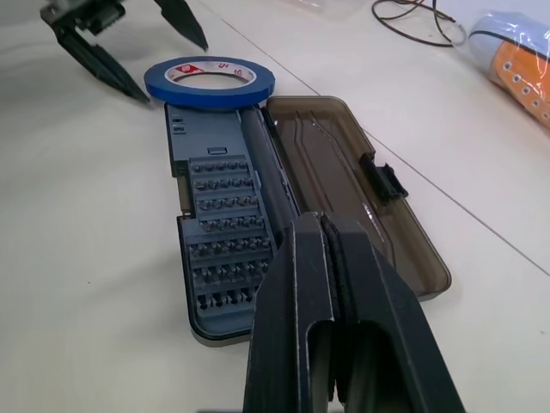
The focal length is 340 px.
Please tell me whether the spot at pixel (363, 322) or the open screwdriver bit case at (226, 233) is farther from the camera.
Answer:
the open screwdriver bit case at (226, 233)
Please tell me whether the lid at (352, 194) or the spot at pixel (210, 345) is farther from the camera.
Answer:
the lid at (352, 194)
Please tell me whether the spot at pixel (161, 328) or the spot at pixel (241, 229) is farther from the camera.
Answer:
the spot at pixel (241, 229)
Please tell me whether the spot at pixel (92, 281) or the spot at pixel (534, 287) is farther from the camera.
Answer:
the spot at pixel (534, 287)
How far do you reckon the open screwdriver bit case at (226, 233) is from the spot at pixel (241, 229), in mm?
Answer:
9 mm
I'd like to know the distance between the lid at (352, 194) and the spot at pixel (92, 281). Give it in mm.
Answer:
186 mm
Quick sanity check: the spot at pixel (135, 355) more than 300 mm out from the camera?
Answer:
no
